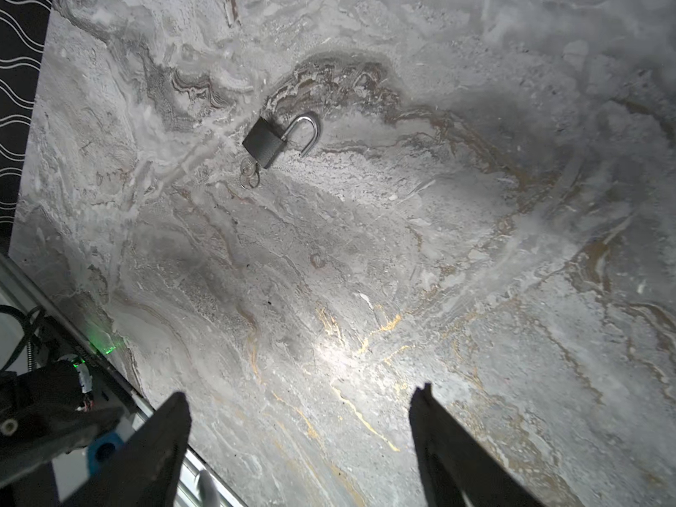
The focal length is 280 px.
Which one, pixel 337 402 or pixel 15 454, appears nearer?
pixel 15 454

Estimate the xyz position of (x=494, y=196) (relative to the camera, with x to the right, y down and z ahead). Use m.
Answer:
(0.104, -0.036, 0.207)

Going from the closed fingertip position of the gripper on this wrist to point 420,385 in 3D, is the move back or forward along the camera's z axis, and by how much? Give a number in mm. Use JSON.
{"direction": "forward", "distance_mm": 135}

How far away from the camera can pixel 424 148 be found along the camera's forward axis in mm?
216

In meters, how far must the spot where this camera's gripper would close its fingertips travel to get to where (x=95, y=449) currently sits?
0.08

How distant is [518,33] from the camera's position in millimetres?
196

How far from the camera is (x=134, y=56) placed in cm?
28.4

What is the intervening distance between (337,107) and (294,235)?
10.5 centimetres

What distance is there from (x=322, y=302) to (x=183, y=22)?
29.6 cm

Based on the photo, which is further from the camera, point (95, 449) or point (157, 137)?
point (157, 137)

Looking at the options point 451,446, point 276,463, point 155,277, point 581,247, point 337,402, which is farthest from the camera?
point 155,277

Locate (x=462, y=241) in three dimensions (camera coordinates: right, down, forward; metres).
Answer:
(0.085, -0.008, 0.214)

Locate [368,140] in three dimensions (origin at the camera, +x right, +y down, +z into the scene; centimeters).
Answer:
(2.2, -8.3, 22.5)

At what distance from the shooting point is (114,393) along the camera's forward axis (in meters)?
0.32

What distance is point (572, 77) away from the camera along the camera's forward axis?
0.628ft

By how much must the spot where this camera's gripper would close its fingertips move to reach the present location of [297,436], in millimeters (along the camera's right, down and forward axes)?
(-25, 110, 168)

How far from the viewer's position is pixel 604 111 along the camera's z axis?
0.19m

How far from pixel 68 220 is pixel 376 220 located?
0.41m

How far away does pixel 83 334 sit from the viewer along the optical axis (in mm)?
342

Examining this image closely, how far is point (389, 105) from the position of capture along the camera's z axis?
220 millimetres

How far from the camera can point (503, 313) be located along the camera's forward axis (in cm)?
21.1

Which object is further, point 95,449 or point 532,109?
point 532,109

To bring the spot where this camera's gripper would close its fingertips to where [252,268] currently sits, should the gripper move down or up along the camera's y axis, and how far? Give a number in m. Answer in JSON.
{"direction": "up", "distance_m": 0.035}

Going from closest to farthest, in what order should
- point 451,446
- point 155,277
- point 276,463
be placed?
point 451,446 → point 276,463 → point 155,277

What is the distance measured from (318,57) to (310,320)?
0.21 meters

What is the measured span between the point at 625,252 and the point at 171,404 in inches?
9.76

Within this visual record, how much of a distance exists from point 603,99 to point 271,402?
320 mm
